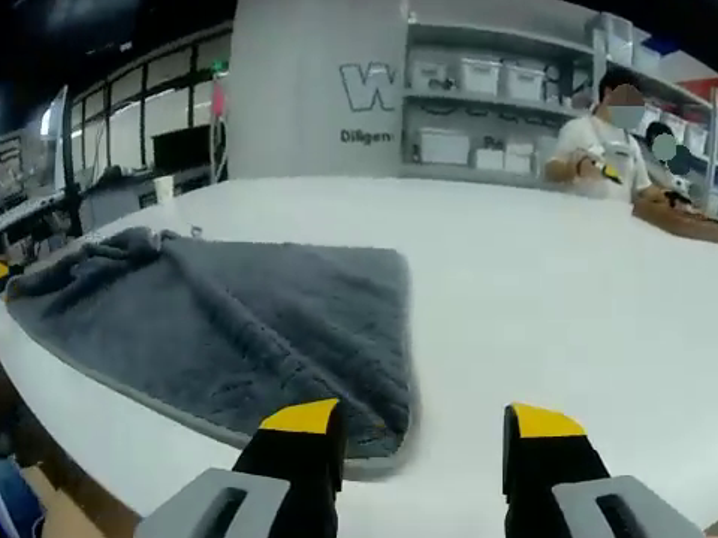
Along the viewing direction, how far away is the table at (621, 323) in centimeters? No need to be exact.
24 centimetres
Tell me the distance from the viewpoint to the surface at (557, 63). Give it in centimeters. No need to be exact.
202 centimetres
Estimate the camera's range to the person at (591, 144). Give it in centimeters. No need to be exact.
100 centimetres
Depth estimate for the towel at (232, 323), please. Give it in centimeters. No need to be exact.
25 centimetres
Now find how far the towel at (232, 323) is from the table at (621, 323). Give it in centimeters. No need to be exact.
37 centimetres
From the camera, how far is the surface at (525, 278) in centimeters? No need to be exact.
35 centimetres
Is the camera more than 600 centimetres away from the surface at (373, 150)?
no
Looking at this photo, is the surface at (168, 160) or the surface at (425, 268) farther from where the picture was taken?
the surface at (168, 160)
